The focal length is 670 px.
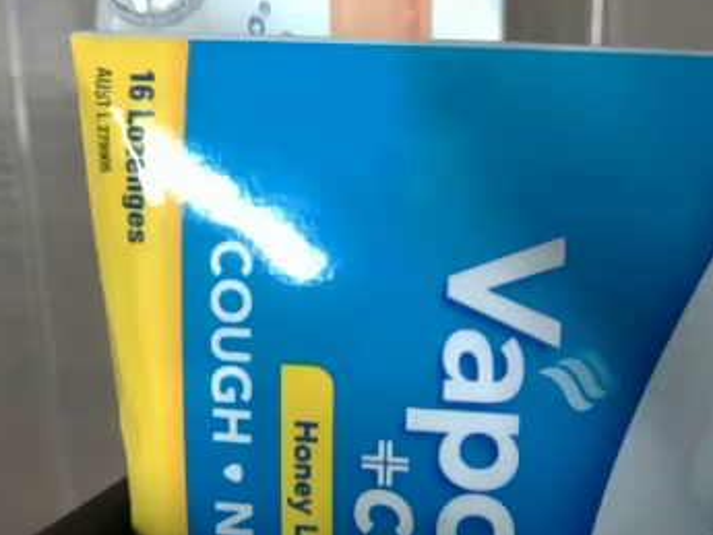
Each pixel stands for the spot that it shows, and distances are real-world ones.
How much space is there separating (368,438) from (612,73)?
0.139 ft

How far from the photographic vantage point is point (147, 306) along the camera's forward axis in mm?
70

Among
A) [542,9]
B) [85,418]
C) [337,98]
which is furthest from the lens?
[85,418]

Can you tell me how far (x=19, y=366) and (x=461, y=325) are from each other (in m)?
0.160

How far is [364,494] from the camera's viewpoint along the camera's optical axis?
0.070 metres

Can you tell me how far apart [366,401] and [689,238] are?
3.5cm

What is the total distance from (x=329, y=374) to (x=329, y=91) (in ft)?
0.090

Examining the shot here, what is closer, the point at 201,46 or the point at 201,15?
the point at 201,46

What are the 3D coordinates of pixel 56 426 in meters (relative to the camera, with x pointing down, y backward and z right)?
(0.043, -0.193, -0.079)

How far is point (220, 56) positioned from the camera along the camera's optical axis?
0.209 ft

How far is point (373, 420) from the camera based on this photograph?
6.8 cm

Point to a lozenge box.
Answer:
(474, 354)

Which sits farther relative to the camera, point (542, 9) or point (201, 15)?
point (542, 9)

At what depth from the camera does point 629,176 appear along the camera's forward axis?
59mm

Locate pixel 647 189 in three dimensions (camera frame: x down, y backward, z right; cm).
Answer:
(-0.7, -5.9, 2.7)

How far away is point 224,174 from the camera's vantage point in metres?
0.066

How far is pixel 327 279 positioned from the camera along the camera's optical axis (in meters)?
0.066

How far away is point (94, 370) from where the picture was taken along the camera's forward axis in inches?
7.48
